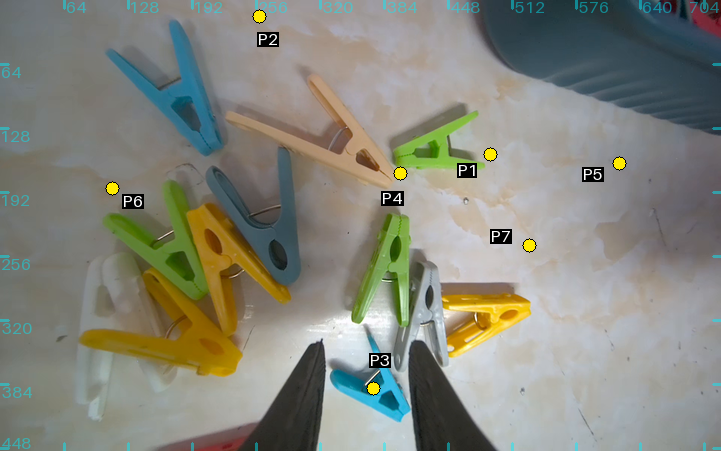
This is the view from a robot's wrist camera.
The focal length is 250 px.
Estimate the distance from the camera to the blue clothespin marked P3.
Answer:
13.4cm
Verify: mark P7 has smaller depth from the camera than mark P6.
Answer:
no
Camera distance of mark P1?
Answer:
14.3cm
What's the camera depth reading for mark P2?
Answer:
11.4cm
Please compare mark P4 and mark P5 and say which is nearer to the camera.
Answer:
mark P4
